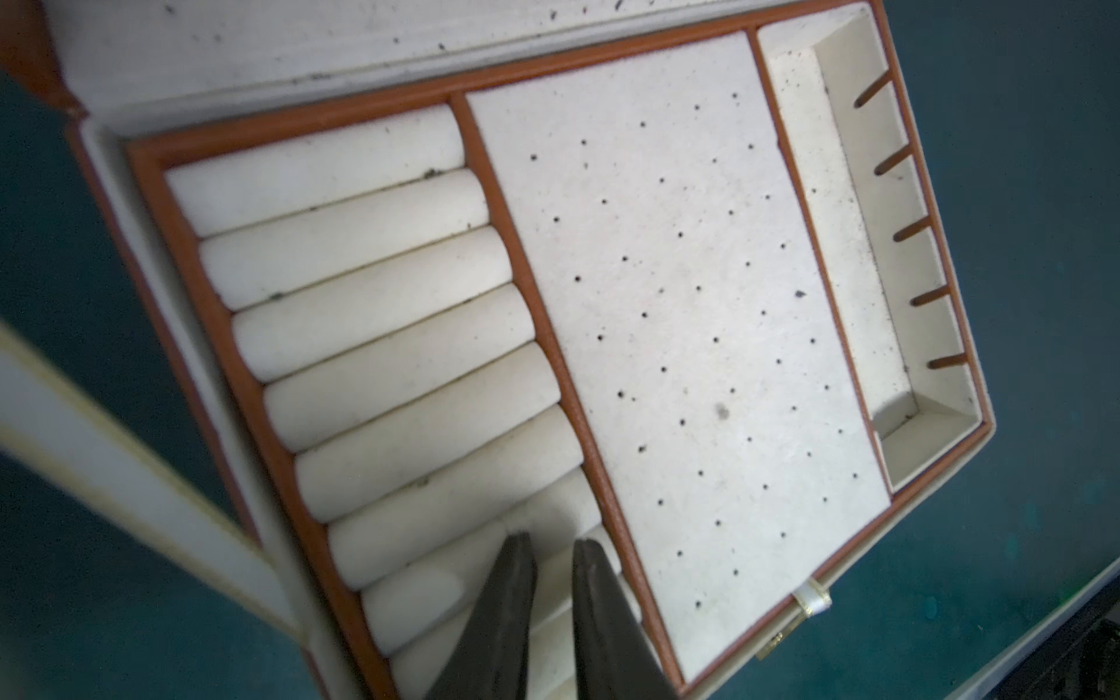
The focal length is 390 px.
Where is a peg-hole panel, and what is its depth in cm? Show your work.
Location: (678, 315)
Edges: (606, 65), (796, 586)
Size in pixels = √((796 - 606)² + (586 - 65)²) = 555 px
Physical size ≈ 14.5 cm
Depth = focal length × physical size / size in pixels = 390 × 14.5 / 555 = 10.2 cm
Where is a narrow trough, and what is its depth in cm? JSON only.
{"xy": [837, 241], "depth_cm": 14.6}
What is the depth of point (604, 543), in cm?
9.5
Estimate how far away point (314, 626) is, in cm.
7.4
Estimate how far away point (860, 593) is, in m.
0.207
